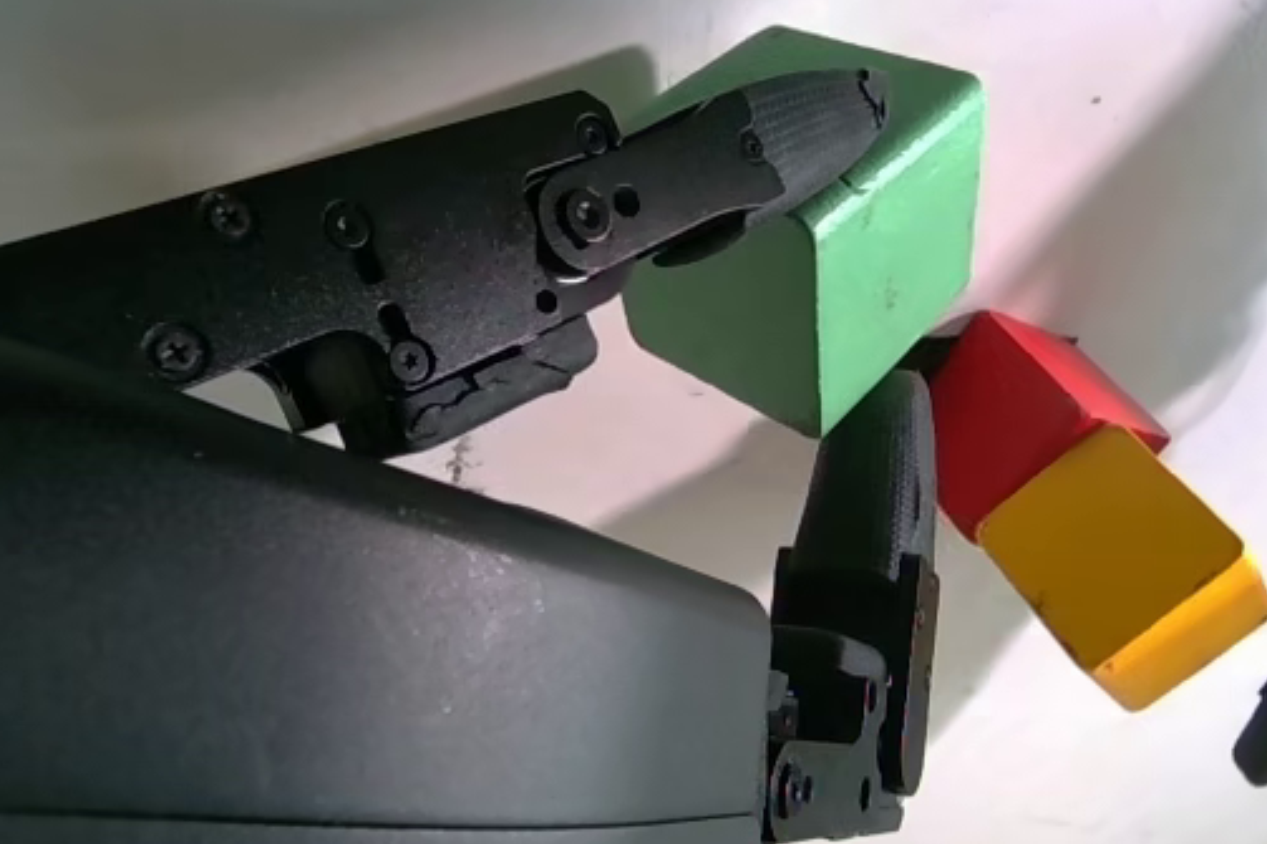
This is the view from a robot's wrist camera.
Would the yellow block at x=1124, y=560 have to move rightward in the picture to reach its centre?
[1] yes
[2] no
[2] no
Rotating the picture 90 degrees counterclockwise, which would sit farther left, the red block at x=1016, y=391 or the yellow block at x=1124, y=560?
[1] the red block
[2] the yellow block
[1] the red block
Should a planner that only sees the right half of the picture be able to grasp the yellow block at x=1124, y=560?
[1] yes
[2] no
[1] yes
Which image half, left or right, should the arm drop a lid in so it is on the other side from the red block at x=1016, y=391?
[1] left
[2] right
[1] left
